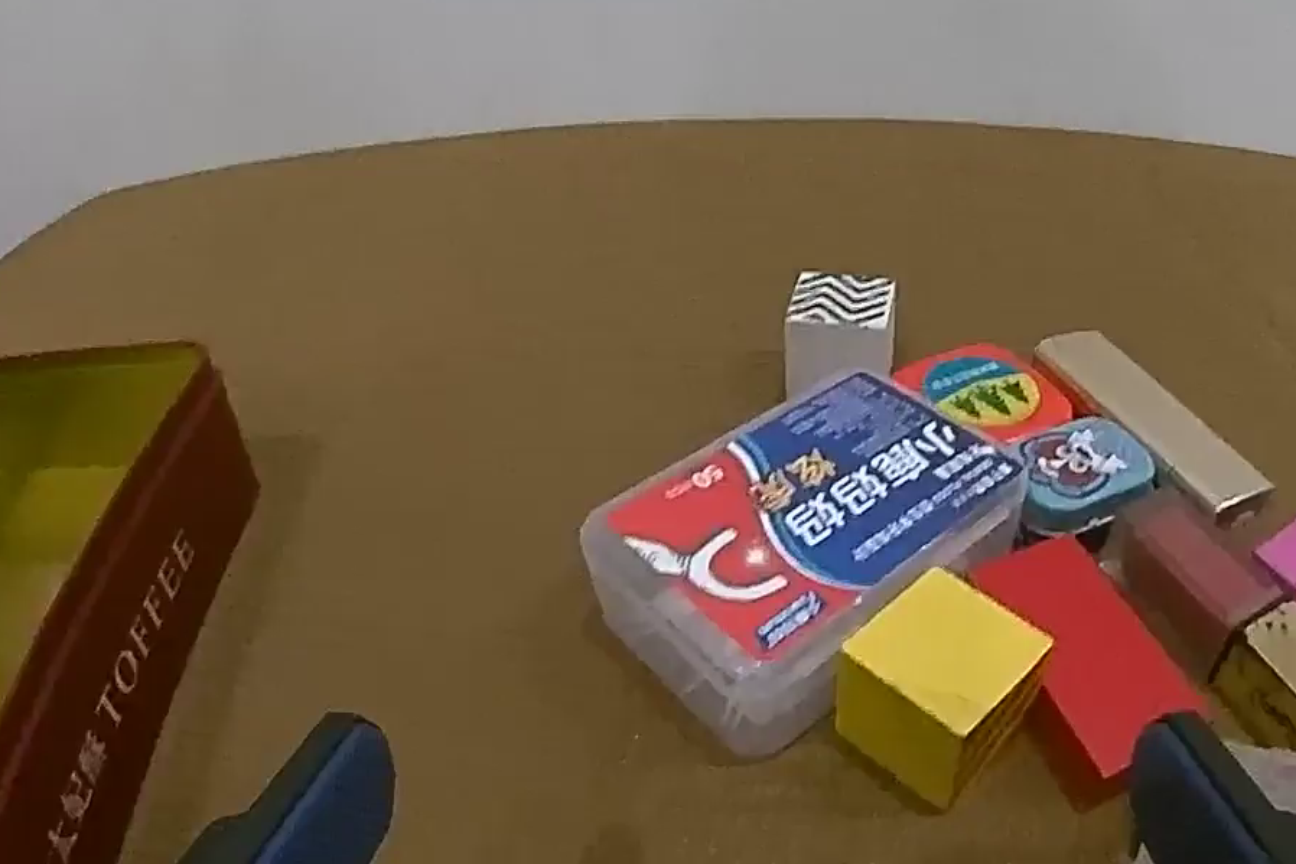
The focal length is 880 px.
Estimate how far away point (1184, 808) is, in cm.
8.7
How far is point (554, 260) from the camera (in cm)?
35.0
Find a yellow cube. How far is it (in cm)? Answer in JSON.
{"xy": [933, 684], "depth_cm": 16.1}
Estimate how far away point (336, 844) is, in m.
0.086
